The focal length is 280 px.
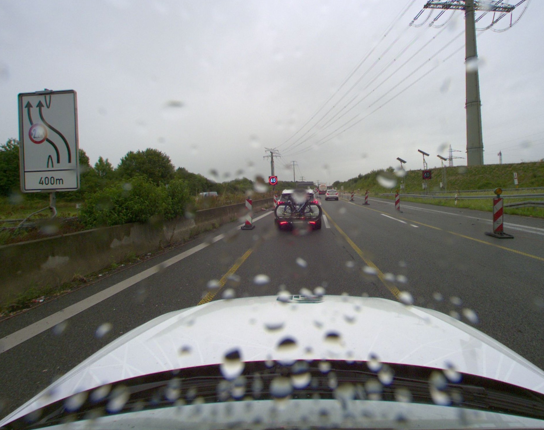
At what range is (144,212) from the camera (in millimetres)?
7240

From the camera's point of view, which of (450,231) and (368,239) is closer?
(368,239)

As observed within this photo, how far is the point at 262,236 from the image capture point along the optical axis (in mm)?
9595

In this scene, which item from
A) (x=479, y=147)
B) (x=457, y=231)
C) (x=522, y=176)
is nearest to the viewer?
(x=457, y=231)

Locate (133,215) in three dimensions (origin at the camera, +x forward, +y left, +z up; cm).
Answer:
(703, 326, 1)

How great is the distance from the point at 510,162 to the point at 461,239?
204 feet

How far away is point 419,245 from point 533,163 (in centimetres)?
6130

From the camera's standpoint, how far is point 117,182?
8.28 metres

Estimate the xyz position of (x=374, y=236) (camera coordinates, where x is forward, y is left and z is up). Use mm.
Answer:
(8810, -3269, -676)

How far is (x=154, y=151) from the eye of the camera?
67.3 meters

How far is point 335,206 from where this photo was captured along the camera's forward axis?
2469 centimetres

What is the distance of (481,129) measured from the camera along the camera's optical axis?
218 ft

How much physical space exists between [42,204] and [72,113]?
53.7 m

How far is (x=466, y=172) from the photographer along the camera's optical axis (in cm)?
5693

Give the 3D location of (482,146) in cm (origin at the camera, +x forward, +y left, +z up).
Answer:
(6654, -5388, 1725)

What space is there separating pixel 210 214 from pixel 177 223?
2803 mm

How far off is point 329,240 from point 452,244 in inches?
129

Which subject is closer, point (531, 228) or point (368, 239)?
point (368, 239)

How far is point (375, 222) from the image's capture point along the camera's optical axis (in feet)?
40.9

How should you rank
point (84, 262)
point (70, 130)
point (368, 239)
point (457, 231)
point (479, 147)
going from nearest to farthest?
point (84, 262), point (70, 130), point (368, 239), point (457, 231), point (479, 147)

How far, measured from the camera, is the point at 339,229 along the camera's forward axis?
1055 cm

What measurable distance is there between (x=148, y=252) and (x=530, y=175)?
205 ft

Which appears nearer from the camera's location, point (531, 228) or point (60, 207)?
point (531, 228)
